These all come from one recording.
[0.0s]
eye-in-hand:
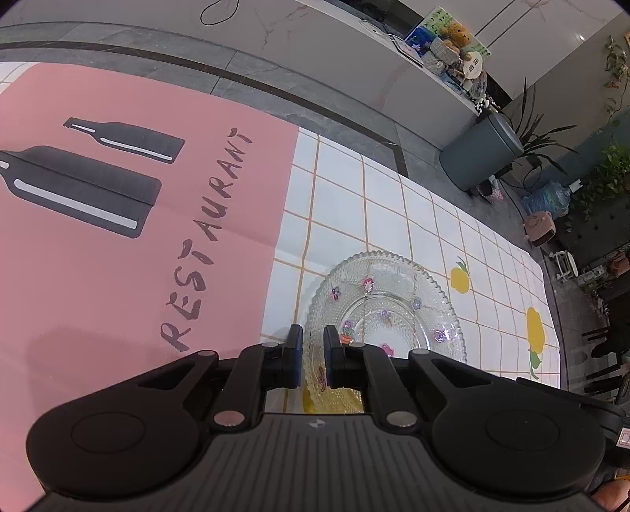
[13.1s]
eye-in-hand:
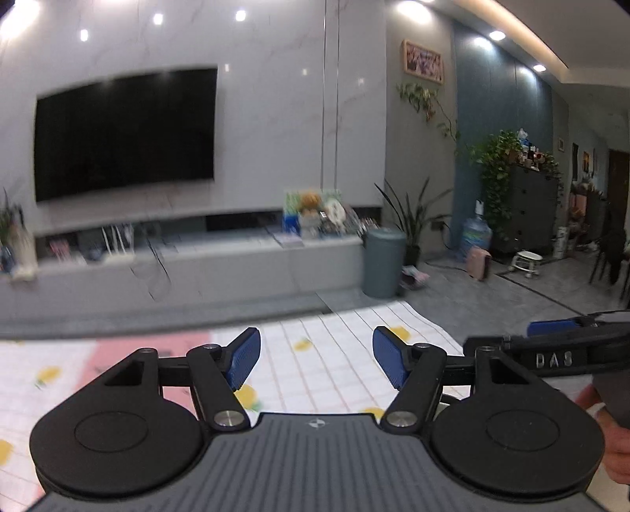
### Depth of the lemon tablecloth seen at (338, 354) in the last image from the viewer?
roughly 59 centimetres

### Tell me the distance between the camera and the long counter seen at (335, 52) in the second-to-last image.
roughly 97 centimetres

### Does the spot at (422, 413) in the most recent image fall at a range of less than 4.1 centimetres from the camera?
no

